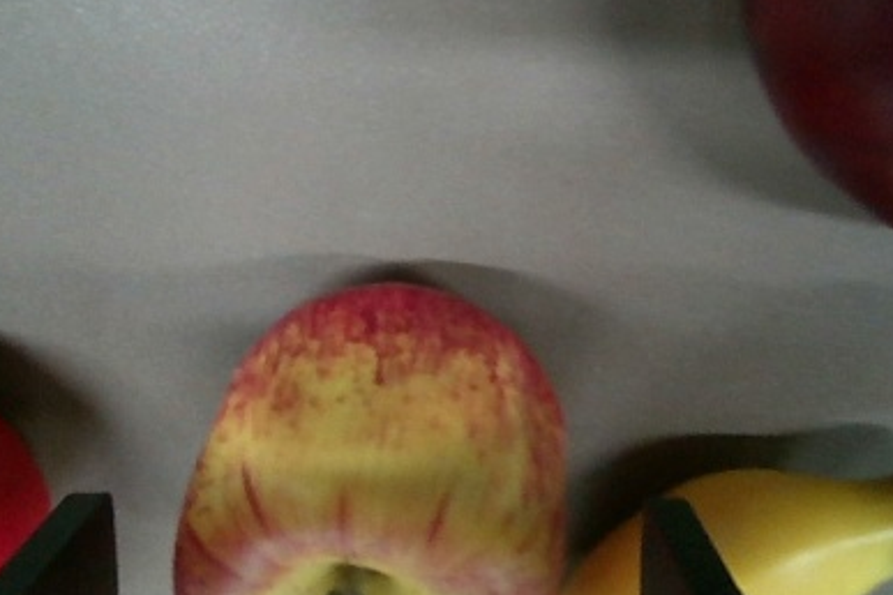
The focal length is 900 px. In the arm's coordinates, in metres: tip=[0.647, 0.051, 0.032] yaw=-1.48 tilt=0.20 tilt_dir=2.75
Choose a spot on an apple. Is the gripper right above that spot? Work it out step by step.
Apple: pixel (372, 531)
Where the gripper would land: (378, 546)
Gap right in the picture ~ 0.004 m
Gap up in the picture ~ 0.024 m
Picture right, in the arm's axes = (cos(yaw), sin(yaw)) = (cos(-1.48), sin(-1.48)) = (0.091, -0.996)
Picture up, in the arm's axes = (-sin(yaw), cos(yaw)) = (0.996, 0.091)
Move = gap right * picture right + gap up * picture up = 0.004 * (0.091, -0.996) + 0.024 * (0.996, 0.091) = (0.024, -0.002) m
Target = tip + move = (0.647, 0.051) + (0.024, -0.002) = (0.671, 0.049) m
Length of the move = sqrt(0.024**2 + (-0.002)**2) = 0.024 m
Lined up (within 0.02 m)? 0.024 >= 0.02, so no
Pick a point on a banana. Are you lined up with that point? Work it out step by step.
Banana: pixel (808, 543)
Where the gripper would land: (378, 546)
Gap right in the picture ~ 0.080 m
Gap up in the picture ~ -0.003 m
Picture right, in the arm's axes = (cos(yaw), sin(yaw)) = (cos(-1.48), sin(-1.48)) = (0.091, -0.996)
Picture up, in the arm's axes = (-sin(yaw), cos(yaw)) = (0.996, 0.091)
Move = gap right * picture right + gap up * picture up = 0.080 * (0.091, -0.996) + (-0.003) * (0.996, 0.091) = (0.004, -0.080) m
Target = tip + move = (0.647, 0.051) + (0.004, -0.080) = (0.651, -0.029) m
Length of the move = sqrt(0.004**2 + (-0.080)**2) = 0.080 m
Lined up (within 0.02 m)? 0.080 >= 0.02, so no
